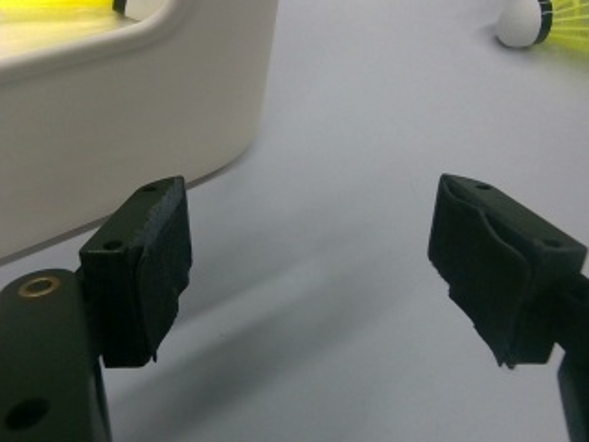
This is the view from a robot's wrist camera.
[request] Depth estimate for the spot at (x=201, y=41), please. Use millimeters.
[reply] About 107 millimeters.
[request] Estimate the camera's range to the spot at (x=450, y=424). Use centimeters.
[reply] It's about 14.1 centimeters away.
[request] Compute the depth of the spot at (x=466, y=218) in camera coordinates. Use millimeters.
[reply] Close to 90 millimeters.
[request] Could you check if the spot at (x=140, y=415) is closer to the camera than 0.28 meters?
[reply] Yes
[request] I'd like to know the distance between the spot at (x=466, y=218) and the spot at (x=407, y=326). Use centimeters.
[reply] Best guess: 7.9 centimeters.
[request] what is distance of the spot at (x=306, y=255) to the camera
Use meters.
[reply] Somewhere near 0.165 meters.
